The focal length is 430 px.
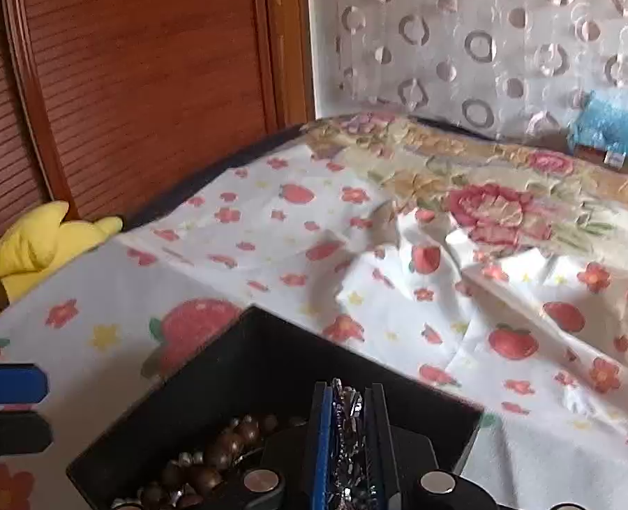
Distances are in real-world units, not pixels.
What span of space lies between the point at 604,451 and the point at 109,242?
0.447 m

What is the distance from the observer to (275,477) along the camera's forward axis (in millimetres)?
76

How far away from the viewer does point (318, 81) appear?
217.9 centimetres

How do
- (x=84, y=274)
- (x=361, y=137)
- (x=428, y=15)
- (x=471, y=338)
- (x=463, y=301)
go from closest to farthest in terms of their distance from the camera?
1. (x=84, y=274)
2. (x=471, y=338)
3. (x=463, y=301)
4. (x=361, y=137)
5. (x=428, y=15)

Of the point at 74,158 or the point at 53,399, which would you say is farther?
the point at 74,158

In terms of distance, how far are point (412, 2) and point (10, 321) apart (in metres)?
1.949

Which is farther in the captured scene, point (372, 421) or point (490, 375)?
point (490, 375)

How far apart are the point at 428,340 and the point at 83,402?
17.16 inches

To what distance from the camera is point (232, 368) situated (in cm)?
21.3

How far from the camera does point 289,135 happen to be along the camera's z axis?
1.222 metres

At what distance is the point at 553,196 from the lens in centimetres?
93.6

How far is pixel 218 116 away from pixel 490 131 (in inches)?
50.34

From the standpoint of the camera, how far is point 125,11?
0.771 meters

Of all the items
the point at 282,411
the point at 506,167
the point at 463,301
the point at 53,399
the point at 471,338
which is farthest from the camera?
the point at 506,167

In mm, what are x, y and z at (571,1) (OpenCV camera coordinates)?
(994, -1057, 1277)

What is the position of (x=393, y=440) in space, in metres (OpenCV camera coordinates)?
(0.018, 0.042, 0.090)

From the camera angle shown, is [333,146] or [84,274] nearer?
[84,274]

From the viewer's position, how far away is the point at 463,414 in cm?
15.2

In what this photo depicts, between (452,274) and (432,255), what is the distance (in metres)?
0.062

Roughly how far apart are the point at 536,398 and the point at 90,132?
947 mm

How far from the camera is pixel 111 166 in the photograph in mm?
884

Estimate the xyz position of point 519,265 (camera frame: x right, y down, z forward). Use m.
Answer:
(0.361, 0.014, 0.698)

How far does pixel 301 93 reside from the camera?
212.4 cm
